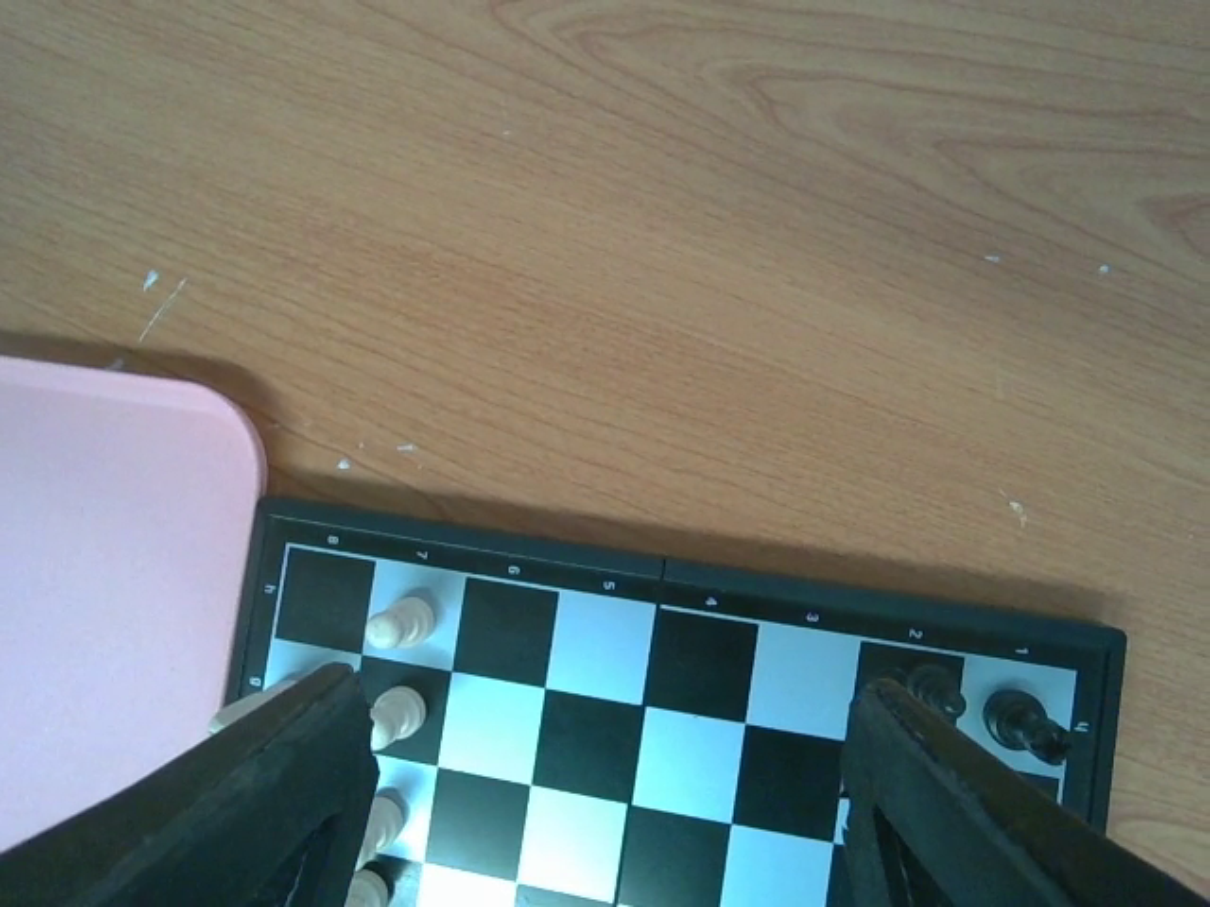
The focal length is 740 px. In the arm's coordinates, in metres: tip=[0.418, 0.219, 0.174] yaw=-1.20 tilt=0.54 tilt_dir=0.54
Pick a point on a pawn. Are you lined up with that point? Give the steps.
Pawn: pixel (397, 713)
Spot straight below the gripper: (662, 593)
Gap right in the image ≈ -0.083 m
Gap up in the image ≈ -0.039 m
Image right, in the arm's axes = (cos(yaw), sin(yaw)) = (cos(-1.20), sin(-1.20)) = (0.362, -0.932)
Image up, in the arm's axes = (-sin(yaw), cos(yaw)) = (0.932, 0.362)
Move = gap right × image right + gap up × image up = -0.083 × (0.362, -0.932) + (-0.039) × (0.932, 0.362) = (-0.066, 0.063) m
Goal = tip + move = (0.418, 0.219) + (-0.066, 0.063) = (0.352, 0.282) m
Length of the move = √((-0.066)² + 0.063²) = 0.091 m
Lined up (within 0.02 m)? 0.091 ≥ 0.02, so no
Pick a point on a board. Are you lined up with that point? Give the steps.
Board: pixel (628, 741)
Spot straight below the gripper: (662, 593)
Gap right in the image ≈ -0.010 m
Gap up in the image ≈ -0.048 m
Image right, in the arm's axes = (cos(yaw), sin(yaw)) = (cos(-1.20), sin(-1.20)) = (0.362, -0.932)
Image up, in the arm's axes = (-sin(yaw), cos(yaw)) = (0.932, 0.362)
Move = gap right × image right + gap up × image up = -0.010 × (0.362, -0.932) + (-0.048) × (0.932, 0.362) = (-0.048, -0.008) m
Goal = tip + move = (0.418, 0.219) + (-0.048, -0.008) = (0.370, 0.211) m
Length of the move = √((-0.048)² + (-0.008)²) = 0.049 m
Lined up (within 0.02 m)? 0.049 ≥ 0.02, so no
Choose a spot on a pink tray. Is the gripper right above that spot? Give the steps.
Pink tray: pixel (133, 477)
Spot straight below the gripper: (662, 593)
Gap right in the image ≈ -0.198 m
Gap up in the image ≈ 0.036 m
Image right, in the arm's axes = (cos(yaw), sin(yaw)) = (cos(-1.20), sin(-1.20)) = (0.362, -0.932)
Image up, in the arm's axes = (-sin(yaw), cos(yaw)) = (0.932, 0.362)
Move = gap right × image right + gap up × image up = -0.198 × (0.362, -0.932) + 0.036 × (0.932, 0.362) = (-0.038, 0.198) m
Goal = tip + move = (0.418, 0.219) + (-0.038, 0.198) = (0.380, 0.417) m
Length of the move = √((-0.038)² + 0.198²) = 0.202 m
Lined up (within 0.02 m)? 0.202 ≥ 0.02, so no
